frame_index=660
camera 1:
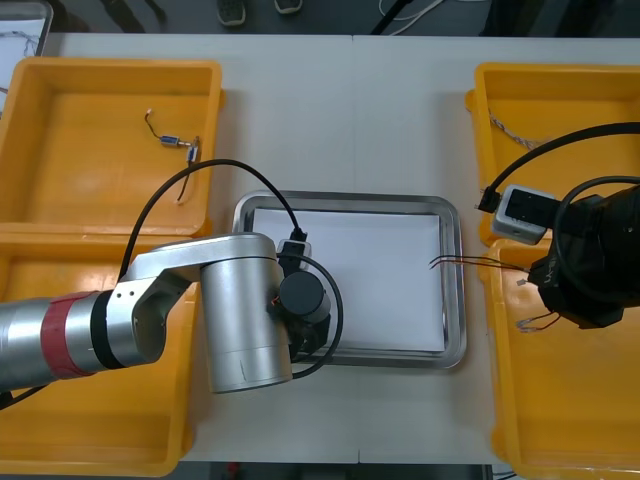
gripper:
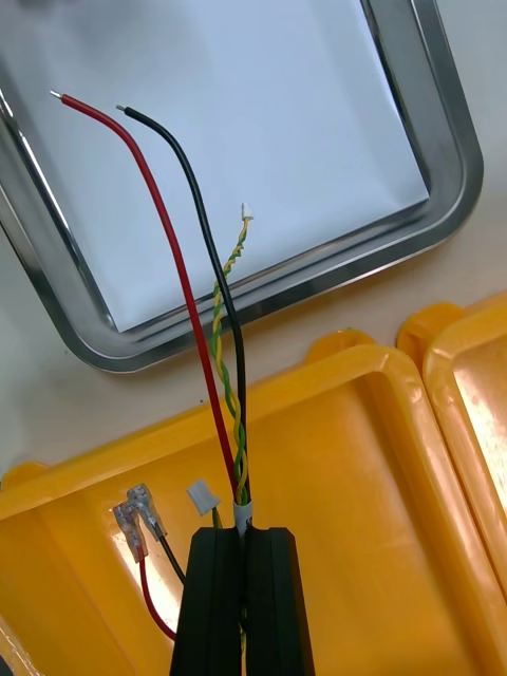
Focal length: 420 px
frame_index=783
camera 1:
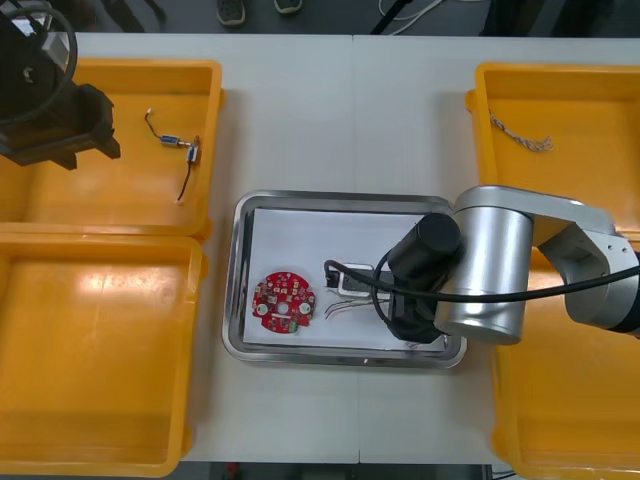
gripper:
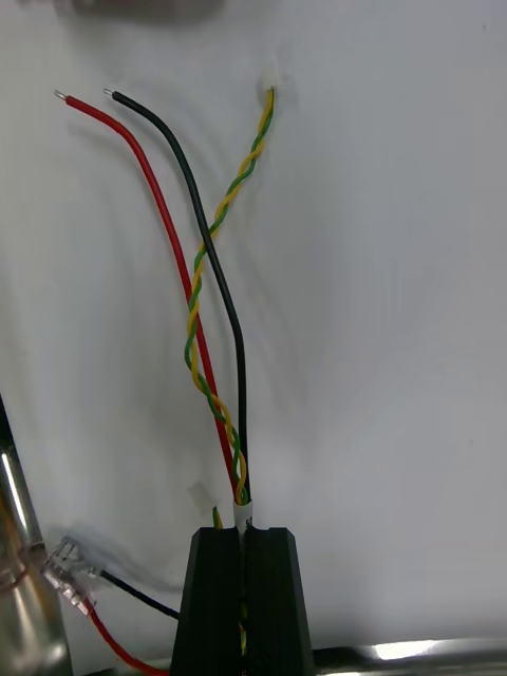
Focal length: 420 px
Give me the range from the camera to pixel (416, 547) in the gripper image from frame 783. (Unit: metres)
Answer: 0.131
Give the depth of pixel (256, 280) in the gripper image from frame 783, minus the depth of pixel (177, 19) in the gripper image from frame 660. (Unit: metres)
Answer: -0.126
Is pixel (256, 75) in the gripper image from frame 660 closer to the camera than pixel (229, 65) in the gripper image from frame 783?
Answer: no
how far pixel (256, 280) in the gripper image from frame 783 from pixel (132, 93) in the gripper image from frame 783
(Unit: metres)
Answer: 0.052
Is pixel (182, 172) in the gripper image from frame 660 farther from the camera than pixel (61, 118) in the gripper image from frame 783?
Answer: yes
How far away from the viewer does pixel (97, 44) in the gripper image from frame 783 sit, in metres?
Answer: 0.093
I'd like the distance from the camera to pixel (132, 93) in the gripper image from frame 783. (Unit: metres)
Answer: 0.096
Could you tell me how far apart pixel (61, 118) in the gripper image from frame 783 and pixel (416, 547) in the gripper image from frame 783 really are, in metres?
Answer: 0.157
